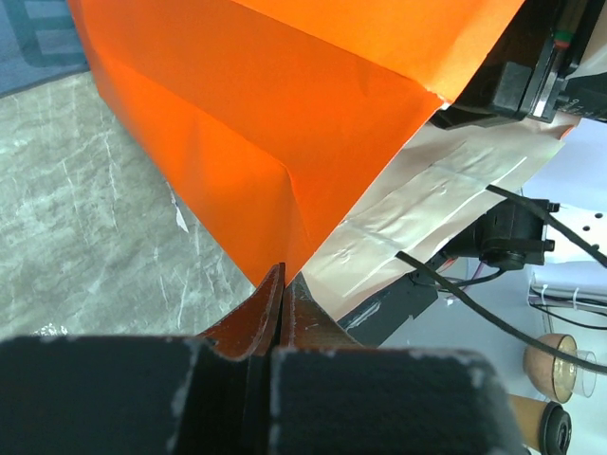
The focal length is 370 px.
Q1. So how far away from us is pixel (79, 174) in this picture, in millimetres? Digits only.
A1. 276

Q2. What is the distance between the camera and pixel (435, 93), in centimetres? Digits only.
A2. 10.7

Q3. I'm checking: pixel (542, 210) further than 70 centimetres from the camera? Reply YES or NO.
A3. NO

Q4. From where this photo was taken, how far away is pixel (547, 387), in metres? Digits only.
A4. 0.691

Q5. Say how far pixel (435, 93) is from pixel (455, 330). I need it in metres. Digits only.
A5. 0.556

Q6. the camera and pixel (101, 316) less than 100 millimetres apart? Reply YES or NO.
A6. NO

